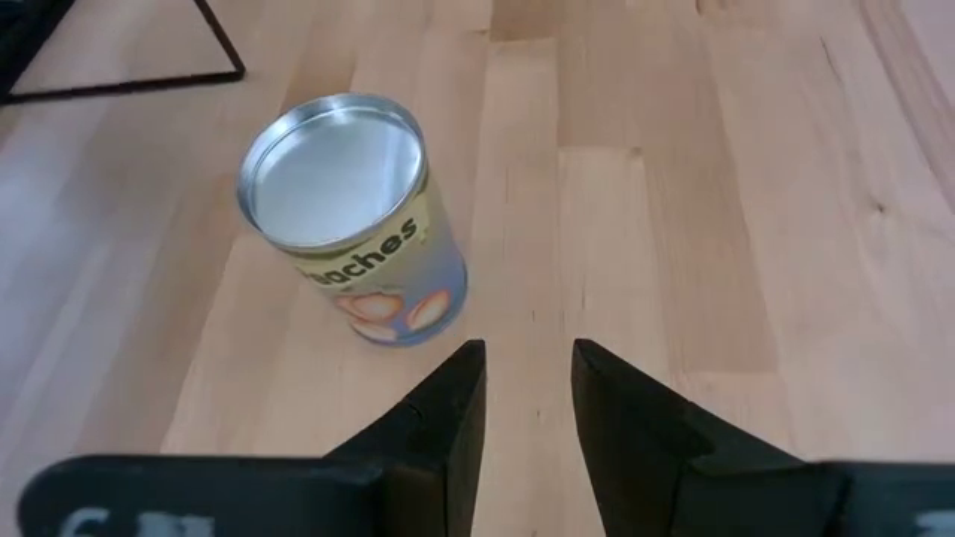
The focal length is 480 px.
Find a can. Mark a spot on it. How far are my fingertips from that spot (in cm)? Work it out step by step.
Where the fingertips would meet: pixel (526, 358), depth ≈ 11.0 cm
Can: pixel (358, 224), depth ≈ 15.5 cm
Forward = object depth − fingertip depth = 15.5 − 11.0 = 4.5 cm
Right of the fingertips ≈ -5.0 cm
Down from the fingertips ≈ -3.5 cm
Straight-line distance = √(forward² + right² + down²) = √(4.5² + (-5.0)² + (-3.5)²) = 7.6 cm
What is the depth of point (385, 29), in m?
0.358
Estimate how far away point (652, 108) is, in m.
0.288
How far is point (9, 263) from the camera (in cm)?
29.6
